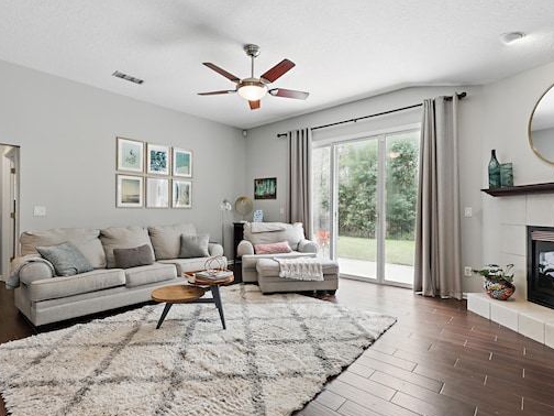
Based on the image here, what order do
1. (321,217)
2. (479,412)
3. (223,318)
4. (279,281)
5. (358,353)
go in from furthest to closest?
(321,217) > (279,281) > (223,318) > (358,353) > (479,412)

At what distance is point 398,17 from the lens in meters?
2.71

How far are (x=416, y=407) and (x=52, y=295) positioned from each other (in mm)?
3198

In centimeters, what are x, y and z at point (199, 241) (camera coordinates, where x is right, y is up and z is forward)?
(-120, -51, 469)

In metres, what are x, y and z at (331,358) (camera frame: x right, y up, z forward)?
(0.41, -1.15, 2.37)

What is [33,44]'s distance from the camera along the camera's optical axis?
3189 mm

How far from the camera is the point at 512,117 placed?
375cm

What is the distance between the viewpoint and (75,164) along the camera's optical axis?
4.21 meters

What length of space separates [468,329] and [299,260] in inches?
78.5

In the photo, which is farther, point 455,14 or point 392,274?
point 392,274

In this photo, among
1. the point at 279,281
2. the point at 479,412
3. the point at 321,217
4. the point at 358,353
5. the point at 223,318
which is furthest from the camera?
the point at 321,217

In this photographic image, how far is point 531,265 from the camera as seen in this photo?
137 inches

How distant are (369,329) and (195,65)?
11.5 ft

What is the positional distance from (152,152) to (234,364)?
3.92 m

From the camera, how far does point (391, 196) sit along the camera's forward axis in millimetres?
4754

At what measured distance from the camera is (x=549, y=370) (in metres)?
2.30

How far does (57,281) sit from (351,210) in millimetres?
4133

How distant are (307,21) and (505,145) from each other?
287 centimetres

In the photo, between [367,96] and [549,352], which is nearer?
[549,352]

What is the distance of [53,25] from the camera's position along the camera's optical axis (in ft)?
9.36

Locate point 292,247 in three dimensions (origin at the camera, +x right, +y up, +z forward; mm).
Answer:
(256, -640, 5057)

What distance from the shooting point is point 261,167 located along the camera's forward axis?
635 cm

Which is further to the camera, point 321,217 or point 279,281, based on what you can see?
point 321,217
